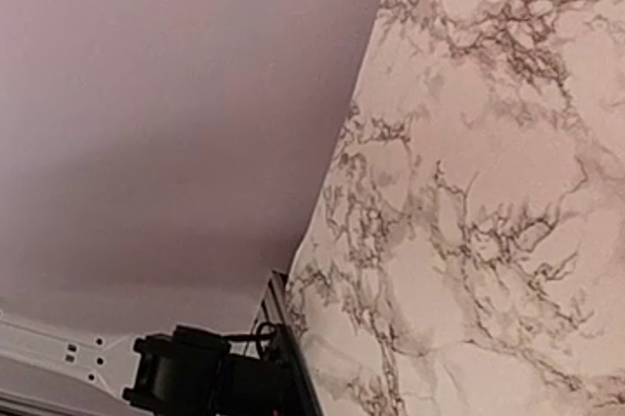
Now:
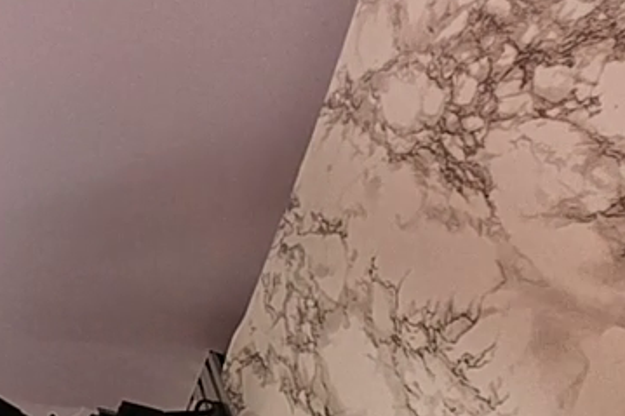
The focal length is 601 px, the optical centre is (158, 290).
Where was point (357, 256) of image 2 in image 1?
[421, 161]
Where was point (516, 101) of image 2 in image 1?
out of view
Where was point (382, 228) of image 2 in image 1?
[446, 129]
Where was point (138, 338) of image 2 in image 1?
[197, 259]
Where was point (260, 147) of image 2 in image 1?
[315, 53]
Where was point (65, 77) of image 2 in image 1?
out of view
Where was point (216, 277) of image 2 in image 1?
[276, 193]
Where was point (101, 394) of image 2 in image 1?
[161, 319]
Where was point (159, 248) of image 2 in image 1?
[214, 164]
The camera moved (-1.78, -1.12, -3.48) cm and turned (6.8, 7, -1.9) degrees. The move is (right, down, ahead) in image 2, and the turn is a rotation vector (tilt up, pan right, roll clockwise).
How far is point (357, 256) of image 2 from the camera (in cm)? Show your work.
Same point in image 1: (421, 161)
Lens distortion: too large to triangulate
Depth ≈ 46.6 cm
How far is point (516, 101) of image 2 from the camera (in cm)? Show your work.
Same point in image 1: out of view, so can't triangulate
Depth ≈ 30.5 cm
